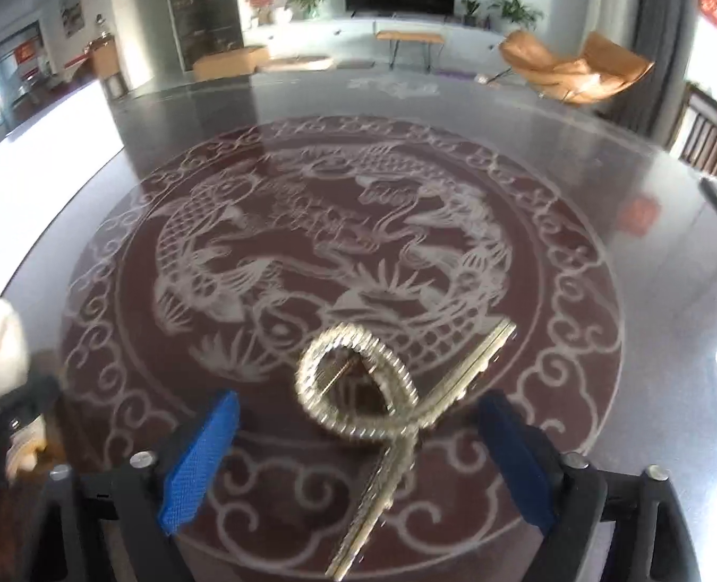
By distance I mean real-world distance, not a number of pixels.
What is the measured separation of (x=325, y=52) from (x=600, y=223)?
2828mm

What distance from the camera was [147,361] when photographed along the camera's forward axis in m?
0.154

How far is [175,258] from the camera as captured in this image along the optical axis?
201 millimetres

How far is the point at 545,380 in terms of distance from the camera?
0.143 meters

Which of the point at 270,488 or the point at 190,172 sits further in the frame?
the point at 190,172

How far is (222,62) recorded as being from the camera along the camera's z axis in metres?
2.070

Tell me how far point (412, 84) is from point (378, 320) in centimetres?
40.1

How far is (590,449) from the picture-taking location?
0.118 m

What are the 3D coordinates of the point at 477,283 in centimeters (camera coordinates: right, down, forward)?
(6.9, -0.5, 18.1)

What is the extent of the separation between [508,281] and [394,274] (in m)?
0.069

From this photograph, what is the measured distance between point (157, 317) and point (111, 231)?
13.2 cm

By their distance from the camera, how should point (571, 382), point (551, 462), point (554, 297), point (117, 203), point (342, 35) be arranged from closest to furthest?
1. point (551, 462)
2. point (571, 382)
3. point (554, 297)
4. point (117, 203)
5. point (342, 35)

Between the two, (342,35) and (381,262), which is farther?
(342,35)

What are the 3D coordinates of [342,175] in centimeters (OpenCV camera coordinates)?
(-1.2, -9.2, 24.8)

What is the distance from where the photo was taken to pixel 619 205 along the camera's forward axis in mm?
239

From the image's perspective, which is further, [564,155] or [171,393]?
[564,155]

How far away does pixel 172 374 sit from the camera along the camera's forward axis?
0.489 feet

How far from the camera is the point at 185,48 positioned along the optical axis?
90.72 inches

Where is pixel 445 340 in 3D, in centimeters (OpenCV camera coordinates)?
(4.4, 2.5, 16.0)

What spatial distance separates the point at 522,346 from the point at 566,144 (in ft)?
0.995

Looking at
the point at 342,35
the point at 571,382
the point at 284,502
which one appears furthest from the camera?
the point at 342,35

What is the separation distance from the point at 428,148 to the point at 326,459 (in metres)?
0.266

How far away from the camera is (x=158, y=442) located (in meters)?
0.126
